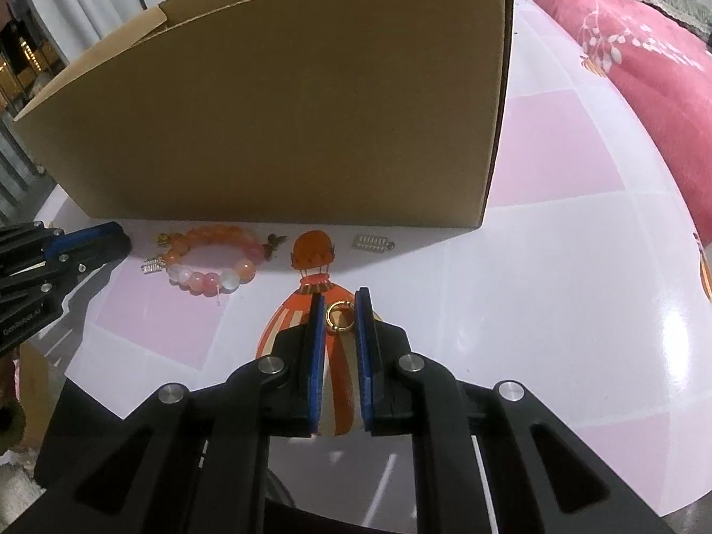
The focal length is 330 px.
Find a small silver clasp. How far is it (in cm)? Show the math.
Position in the image: (370, 244)
Edge pixels: (352, 241), (395, 246)
Apparent span = sqrt((395 - 352)^2 + (246 - 241)^2) = 43 px
True span ≈ 1.9 cm
Depth = focal length * true span / apparent span = 330 * 1.9 / 43 = 14.6 cm
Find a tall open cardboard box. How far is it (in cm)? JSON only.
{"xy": [288, 101], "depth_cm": 10.0}
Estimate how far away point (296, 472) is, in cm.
9.3
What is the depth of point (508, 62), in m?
0.076
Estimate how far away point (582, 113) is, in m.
0.160
